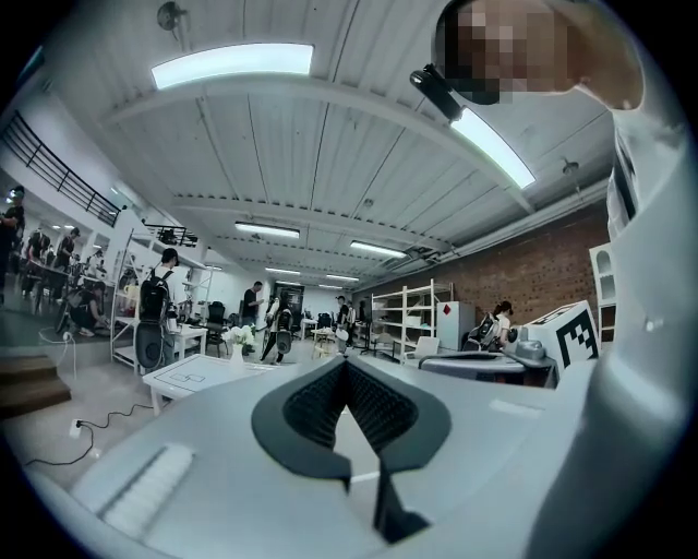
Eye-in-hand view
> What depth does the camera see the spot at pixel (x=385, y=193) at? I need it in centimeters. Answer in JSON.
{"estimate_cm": 224.3}
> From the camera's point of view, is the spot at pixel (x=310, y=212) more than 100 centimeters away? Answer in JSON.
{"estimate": true}
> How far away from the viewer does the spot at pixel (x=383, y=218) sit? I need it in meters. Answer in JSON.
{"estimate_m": 2.911}
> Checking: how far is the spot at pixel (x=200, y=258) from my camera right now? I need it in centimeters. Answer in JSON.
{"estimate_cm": 342.6}
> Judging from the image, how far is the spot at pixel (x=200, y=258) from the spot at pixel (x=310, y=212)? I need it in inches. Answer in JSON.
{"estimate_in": 128.0}
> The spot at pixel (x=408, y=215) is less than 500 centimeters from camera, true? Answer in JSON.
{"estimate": true}
